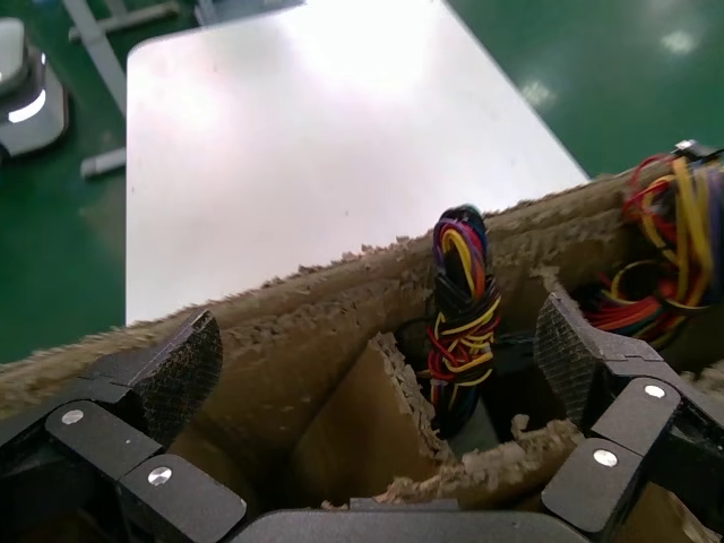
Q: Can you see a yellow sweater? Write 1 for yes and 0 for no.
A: 0
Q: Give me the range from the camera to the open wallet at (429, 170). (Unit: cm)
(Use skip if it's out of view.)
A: skip
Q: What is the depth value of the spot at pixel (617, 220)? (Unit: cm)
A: 25.8 centimetres
